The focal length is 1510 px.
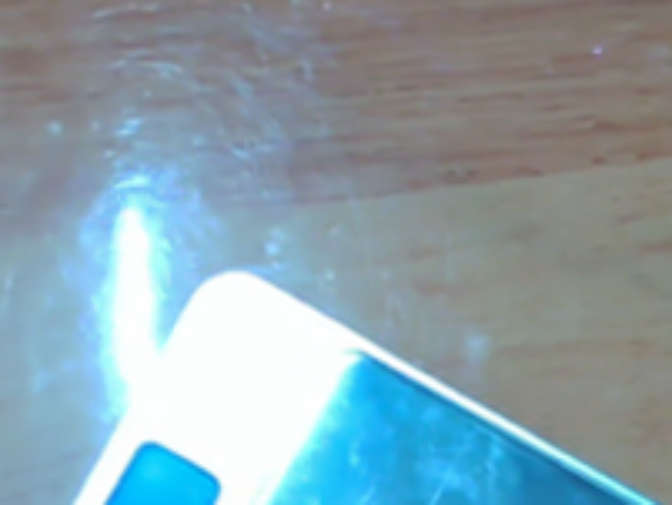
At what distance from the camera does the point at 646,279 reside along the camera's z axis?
0.257 m

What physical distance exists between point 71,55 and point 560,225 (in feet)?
0.290

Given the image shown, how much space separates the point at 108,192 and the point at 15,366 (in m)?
0.034

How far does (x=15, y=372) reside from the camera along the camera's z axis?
253 mm

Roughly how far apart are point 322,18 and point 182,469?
0.268ft

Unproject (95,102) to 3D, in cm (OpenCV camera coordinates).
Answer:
(-4.1, -2.6, 26.1)

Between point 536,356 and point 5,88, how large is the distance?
0.333 feet

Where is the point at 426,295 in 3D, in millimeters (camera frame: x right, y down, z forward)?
(15, 7, 256)

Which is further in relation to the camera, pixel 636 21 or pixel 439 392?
pixel 636 21

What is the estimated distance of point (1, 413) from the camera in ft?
0.826

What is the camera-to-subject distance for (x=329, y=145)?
26.0 centimetres

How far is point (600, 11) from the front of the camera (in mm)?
265

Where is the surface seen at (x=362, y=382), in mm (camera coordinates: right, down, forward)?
(4, 21, 240)

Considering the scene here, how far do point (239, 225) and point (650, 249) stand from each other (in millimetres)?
69

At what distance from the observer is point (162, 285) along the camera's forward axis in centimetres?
25.6

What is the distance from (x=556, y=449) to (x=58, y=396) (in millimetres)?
83

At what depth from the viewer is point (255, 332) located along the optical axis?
0.243 meters

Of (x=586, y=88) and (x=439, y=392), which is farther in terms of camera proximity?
(x=586, y=88)

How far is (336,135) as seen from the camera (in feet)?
0.855

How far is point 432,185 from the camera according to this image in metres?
0.259
